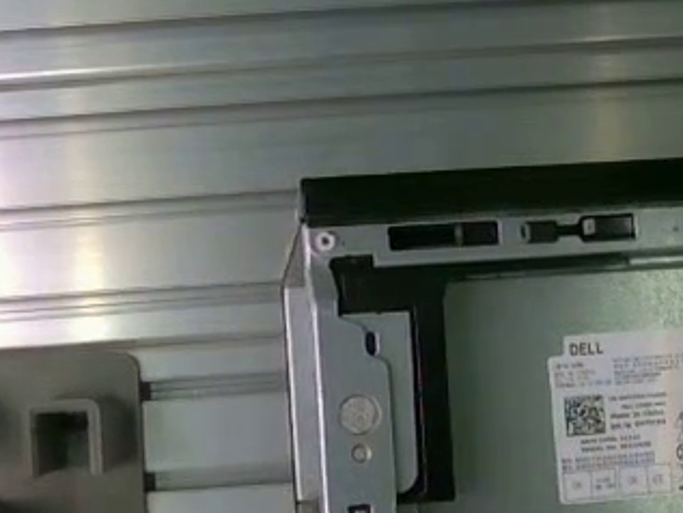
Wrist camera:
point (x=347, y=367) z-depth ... 7.8in
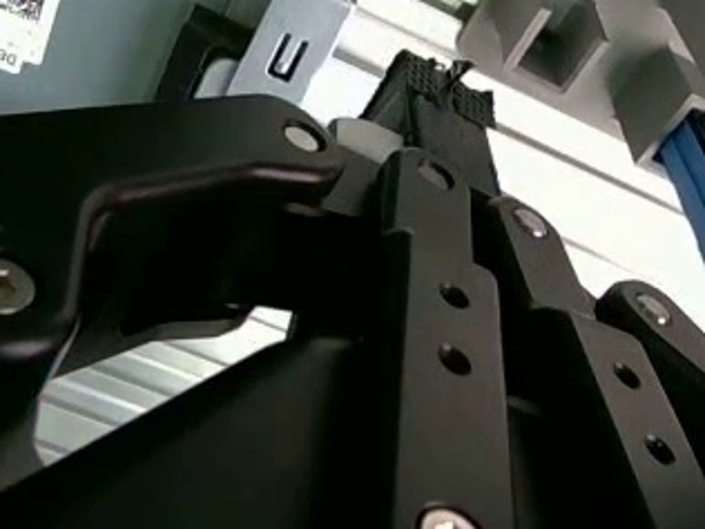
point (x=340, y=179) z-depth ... 4.5in
